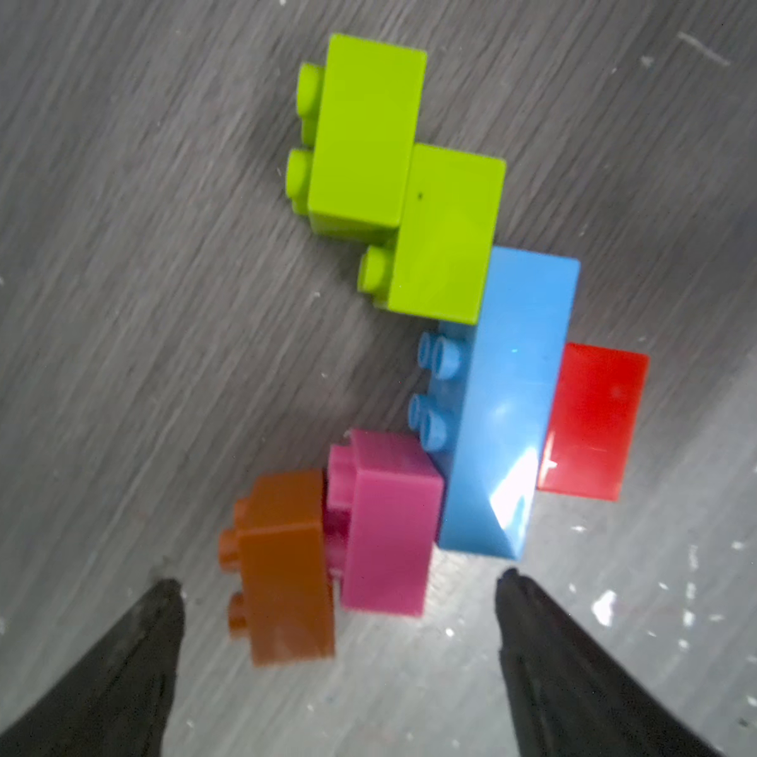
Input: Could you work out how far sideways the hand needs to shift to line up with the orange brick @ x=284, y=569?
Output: 10mm to the left
